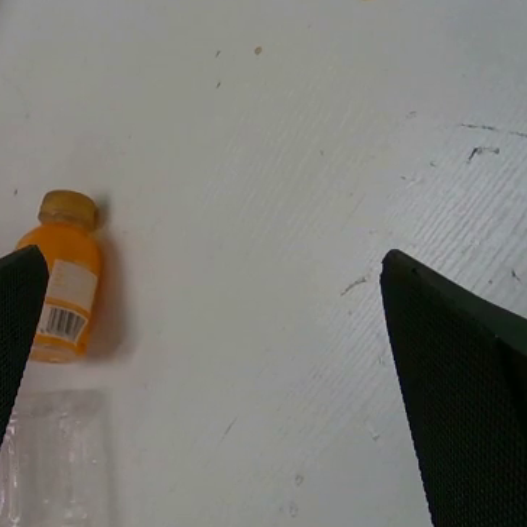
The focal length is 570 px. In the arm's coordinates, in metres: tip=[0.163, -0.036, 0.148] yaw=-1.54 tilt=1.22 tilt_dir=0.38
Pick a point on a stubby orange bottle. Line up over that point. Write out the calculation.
Stubby orange bottle: at (65, 242)
Going straight down, the gripper lands at: (436, 285)
Offset right in the picture ~ -0.243 m
Offset up in the picture ~ 0.033 m
Picture right, in the arm's axes = (cos(yaw), sin(yaw)) = (cos(-1.54), sin(-1.54)) = (0.031, -1.000)
Picture up, in the arm's axes = (-sin(yaw), cos(yaw)) = (1.000, 0.031)
Move = offset right * picture right + offset up * picture up = -0.243 * (0.031, -1.000) + 0.033 * (1.000, 0.031) = (0.025, 0.244) m
New position = tip + move = (0.163, -0.036) + (0.025, 0.244) = (0.188, 0.208) m
Length of the move = sqrt(0.025**2 + 0.244**2) = 0.245 m
Lined up before the move (within 0.02 m)? 0.245 >= 0.02, so no
